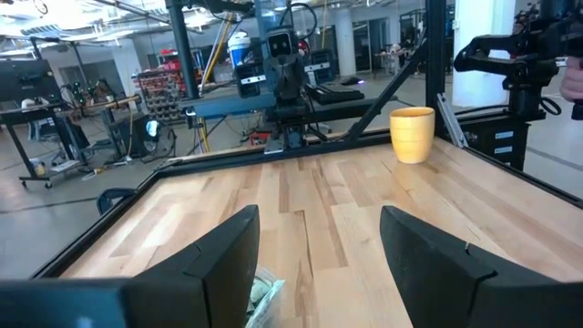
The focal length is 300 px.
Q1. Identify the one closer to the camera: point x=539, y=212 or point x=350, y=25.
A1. point x=539, y=212

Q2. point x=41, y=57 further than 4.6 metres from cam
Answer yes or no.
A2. no

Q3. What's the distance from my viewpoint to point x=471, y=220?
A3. 0.42 metres

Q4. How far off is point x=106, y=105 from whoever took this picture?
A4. 3.32 metres

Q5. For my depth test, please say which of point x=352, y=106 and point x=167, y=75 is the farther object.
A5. point x=167, y=75

